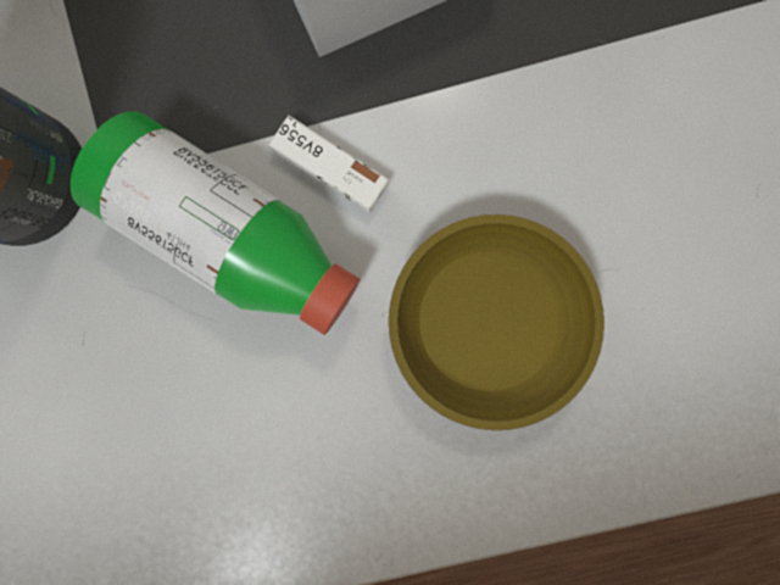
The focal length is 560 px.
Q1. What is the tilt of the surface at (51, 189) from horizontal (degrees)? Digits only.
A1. 90

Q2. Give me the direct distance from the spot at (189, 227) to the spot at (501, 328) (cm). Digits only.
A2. 14.8

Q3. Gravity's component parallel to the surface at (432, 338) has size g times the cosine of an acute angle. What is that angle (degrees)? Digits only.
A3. 90

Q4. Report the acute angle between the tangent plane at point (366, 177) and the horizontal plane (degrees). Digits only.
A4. 0

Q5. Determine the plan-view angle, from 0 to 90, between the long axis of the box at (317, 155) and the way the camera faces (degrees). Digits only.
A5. 56

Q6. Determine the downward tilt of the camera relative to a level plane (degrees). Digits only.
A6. 88

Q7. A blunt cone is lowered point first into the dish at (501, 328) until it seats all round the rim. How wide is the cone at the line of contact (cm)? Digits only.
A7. 8.9

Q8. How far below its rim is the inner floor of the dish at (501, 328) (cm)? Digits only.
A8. 1.9

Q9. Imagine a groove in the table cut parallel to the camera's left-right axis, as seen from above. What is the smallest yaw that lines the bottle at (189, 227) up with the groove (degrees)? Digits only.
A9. 32

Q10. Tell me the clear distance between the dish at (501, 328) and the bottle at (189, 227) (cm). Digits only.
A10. 1.5

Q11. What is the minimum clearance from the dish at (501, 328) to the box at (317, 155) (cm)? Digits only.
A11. 3.2

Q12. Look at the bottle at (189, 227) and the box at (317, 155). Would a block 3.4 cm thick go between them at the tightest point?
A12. No

